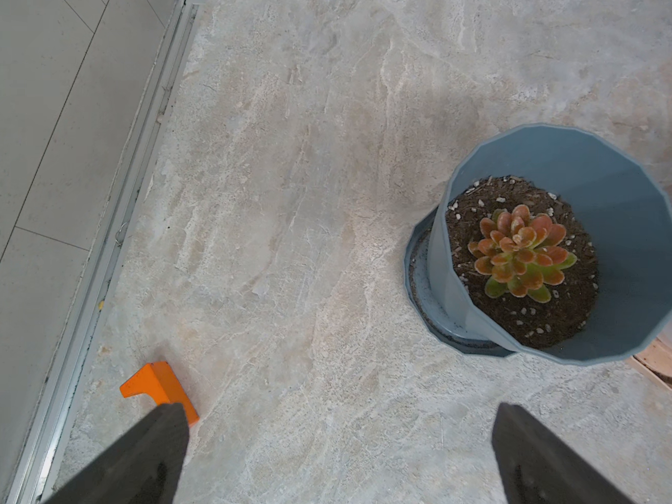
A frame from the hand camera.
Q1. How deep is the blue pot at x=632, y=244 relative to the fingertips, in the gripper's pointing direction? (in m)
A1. 0.133 meters

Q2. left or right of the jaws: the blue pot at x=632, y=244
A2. right

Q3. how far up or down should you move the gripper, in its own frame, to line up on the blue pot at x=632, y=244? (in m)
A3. 0.027 meters down

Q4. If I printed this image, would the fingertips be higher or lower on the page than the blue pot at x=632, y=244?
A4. lower

